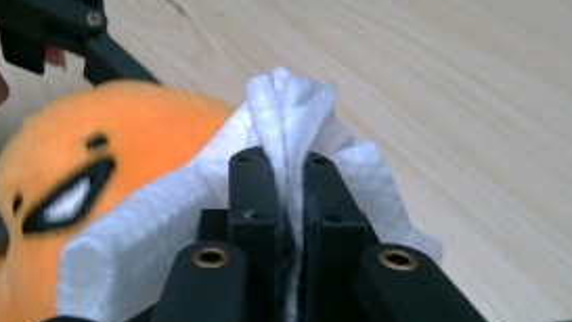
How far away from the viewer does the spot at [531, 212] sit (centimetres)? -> ~22.5 cm.
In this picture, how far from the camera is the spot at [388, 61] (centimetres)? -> ~30.5 cm.
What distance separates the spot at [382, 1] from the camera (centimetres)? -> ~35.9 cm.
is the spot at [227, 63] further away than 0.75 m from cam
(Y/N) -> N.
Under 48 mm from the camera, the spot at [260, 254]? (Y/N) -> N.
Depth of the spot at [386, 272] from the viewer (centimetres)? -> ~6.5 cm.
